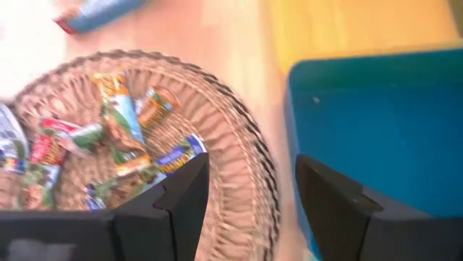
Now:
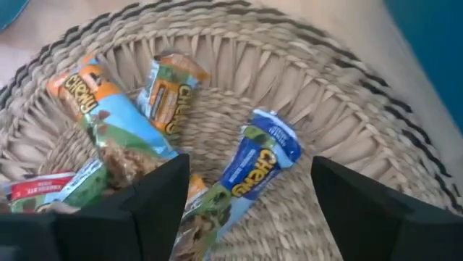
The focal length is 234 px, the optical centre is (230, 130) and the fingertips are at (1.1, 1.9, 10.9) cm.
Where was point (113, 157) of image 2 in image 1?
[109, 126]
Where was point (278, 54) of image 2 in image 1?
[220, 111]
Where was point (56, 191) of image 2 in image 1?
[66, 132]
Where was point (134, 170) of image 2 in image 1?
[117, 137]
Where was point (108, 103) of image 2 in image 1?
[120, 98]
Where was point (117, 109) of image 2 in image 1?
[123, 103]
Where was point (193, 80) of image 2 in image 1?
[169, 106]
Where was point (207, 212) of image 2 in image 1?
[142, 172]
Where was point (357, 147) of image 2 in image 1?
[238, 176]
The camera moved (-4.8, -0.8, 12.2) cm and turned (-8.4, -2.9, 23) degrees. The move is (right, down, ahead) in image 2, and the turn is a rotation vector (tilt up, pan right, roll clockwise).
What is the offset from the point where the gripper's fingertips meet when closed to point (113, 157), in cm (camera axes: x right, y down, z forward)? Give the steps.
Same point in image 1: (109, 126)
Lens distortion: small
Without the rotation = (109, 126) rotated by (8.4, 2.9, -23) degrees = (125, 137)
Disparity in y = 137 - 157 = -20 px
Pixels from centre = 137 - 130 = 7 px
Depth = (focal length * move down - pixels from centre * move ahead) / disparity = (234 * (-0.8) - 7 * 12.2) / (-20) = (-187.2 - 85.4) / (-20) = -272.6 / (-20) = 13.6 cm
Right of the camera = (x - centre x) * depth / focal length = (113 - 230) * 13.6 / 234 = -6.8 cm
Down from the camera = (y - centre y) * depth / focal length = (157 - 130) * 13.6 / 234 = 1.6 cm
Offset = (right, down, depth) - fingertips = (-6.8, 1.6, 13.6) - (1.1, 1.9, 10.9) = (-7.9, -0.3, 2.7) cm
Would the fingertips close on that exact spot? no
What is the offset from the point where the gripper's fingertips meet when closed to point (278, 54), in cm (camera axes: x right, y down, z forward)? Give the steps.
Same point in image 1: (220, 111)
Lens distortion: small
Without the rotation = (220, 111) rotated by (8.4, 2.9, -23) degrees = (218, 80)
Disparity in x = 218 - 278 = -60 px
Pixels from centre = 218 - 230 = -12 px
Depth = (focal length * move right - pixels from centre * move ahead) / disparity = (234 * (-4.8) - (-12) * 12.2) / (-60) = (-1123.2 - (-146.4)) / (-60) = -976.8 / (-60) = 16.3 cm
Right of the camera = (x - centre x) * depth / focal length = (278 - 230) * 16.3 / 234 = 3.3 cm
Down from the camera = (y - centre y) * depth / focal length = (54 - 130) * 16.3 / 234 = -5.3 cm
Offset = (right, down, depth) - fingertips = (3.3, -5.3, 16.3) - (1.1, 1.9, 10.9) = (2.2, -7.2, 5.4) cm
Would the fingertips close on that exact spot? no
